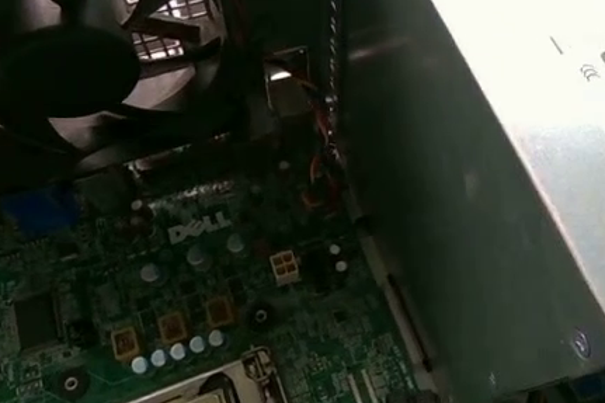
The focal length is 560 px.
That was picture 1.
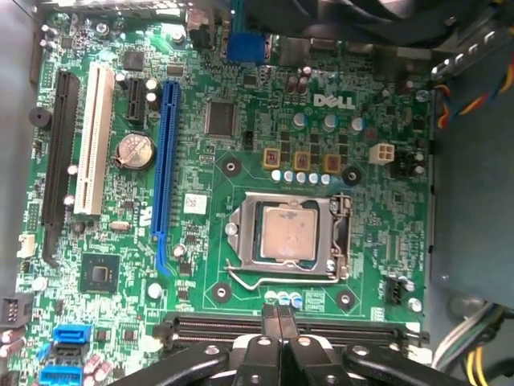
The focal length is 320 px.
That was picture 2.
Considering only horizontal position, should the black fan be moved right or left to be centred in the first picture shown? right
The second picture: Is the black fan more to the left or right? right
